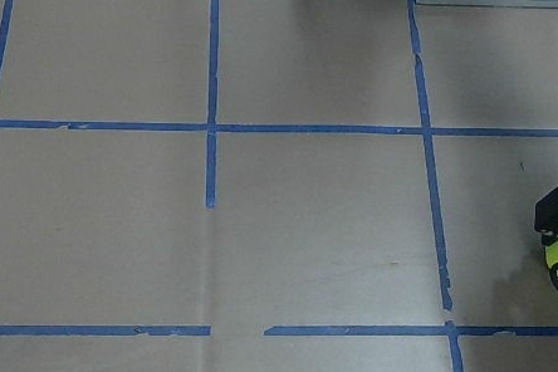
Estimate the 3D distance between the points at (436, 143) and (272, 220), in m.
0.212
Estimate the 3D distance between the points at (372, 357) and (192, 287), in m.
0.190
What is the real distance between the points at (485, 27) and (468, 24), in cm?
2.1
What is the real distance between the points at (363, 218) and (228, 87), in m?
0.222
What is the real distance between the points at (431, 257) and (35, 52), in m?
0.507
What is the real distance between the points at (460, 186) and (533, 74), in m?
0.190
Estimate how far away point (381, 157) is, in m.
0.957
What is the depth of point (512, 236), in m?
0.915
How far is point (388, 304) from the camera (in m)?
0.873
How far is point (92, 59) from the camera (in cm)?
100.7
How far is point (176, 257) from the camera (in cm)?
88.9
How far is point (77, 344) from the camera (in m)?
0.837
